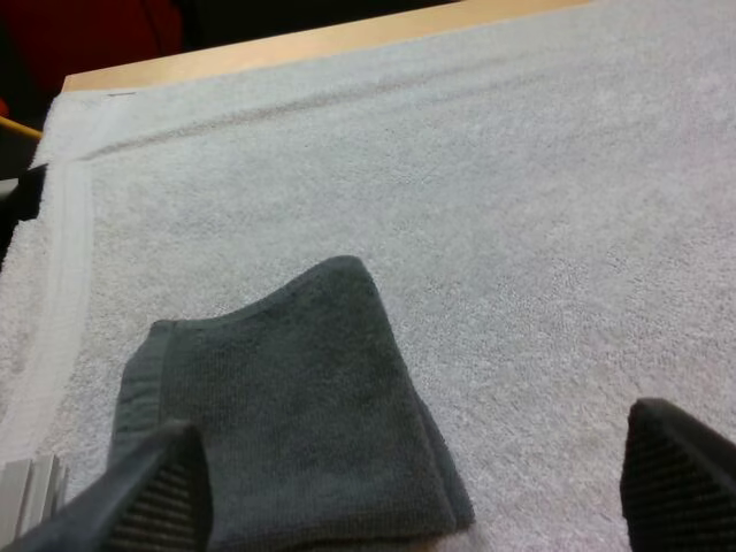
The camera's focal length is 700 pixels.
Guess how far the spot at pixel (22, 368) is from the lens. approximately 0.421 m
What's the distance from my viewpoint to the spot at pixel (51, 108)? approximately 0.629 m
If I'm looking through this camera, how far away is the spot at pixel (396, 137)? approximately 0.537 m
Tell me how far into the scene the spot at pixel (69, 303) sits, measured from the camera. approximately 0.455 m
